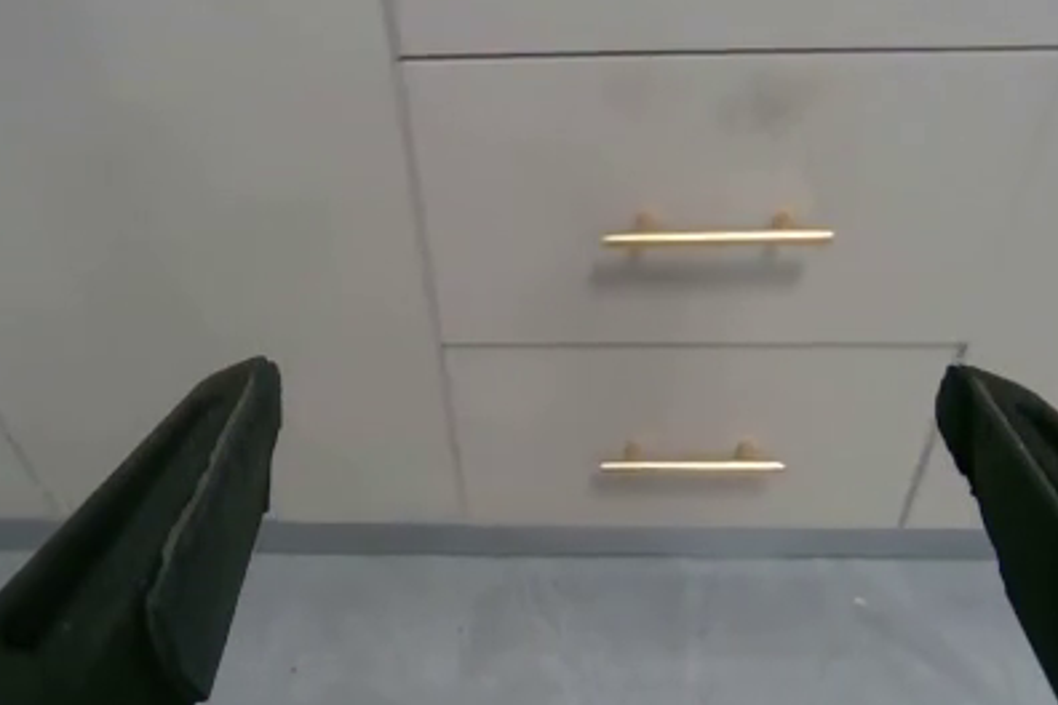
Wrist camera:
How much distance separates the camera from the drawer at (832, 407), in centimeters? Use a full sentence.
The distance between the lens and the drawer at (832, 407) is 69.6 cm.
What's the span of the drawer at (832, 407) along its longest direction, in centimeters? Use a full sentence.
The longest measurement of the drawer at (832, 407) is around 38.5 cm.
